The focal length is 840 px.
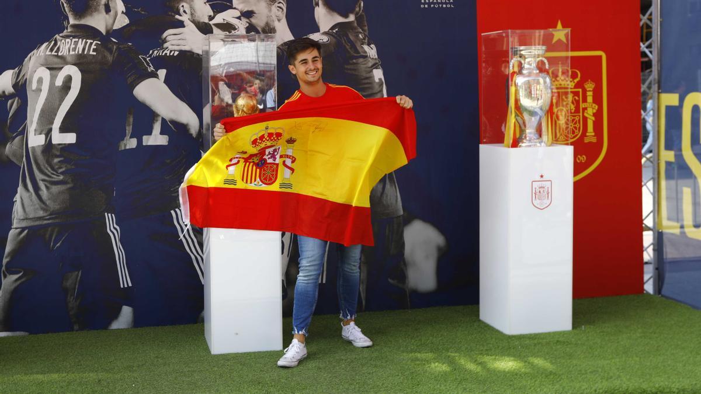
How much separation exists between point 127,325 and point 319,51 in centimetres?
177

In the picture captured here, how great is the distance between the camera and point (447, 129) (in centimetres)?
467

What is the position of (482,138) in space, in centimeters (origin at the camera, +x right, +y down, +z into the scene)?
(67, -30, 431)

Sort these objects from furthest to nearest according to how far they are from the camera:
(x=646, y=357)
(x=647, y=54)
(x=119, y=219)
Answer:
(x=647, y=54)
(x=119, y=219)
(x=646, y=357)

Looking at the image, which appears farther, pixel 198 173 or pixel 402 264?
pixel 402 264

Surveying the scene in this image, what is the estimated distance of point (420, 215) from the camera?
467 cm

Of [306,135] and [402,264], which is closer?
[306,135]

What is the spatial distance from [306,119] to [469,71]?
4.24 feet

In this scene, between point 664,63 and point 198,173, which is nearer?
point 198,173

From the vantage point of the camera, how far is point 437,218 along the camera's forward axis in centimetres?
470

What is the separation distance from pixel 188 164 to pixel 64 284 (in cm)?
87

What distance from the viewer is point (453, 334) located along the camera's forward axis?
4113 millimetres

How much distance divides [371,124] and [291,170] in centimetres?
42

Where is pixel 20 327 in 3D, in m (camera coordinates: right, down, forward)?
(-1.67, 0.66, 4.26)

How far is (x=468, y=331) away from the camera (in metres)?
4.16

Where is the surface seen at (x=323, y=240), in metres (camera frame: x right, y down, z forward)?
(-0.12, 0.19, 3.77)

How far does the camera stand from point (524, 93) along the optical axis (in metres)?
4.05

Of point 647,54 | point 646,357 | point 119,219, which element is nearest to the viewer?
point 646,357

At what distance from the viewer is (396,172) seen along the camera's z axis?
463cm

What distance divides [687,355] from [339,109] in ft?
6.14

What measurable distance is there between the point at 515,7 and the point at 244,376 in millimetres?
2528

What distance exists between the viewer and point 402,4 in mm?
4551

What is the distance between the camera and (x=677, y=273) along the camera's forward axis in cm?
475
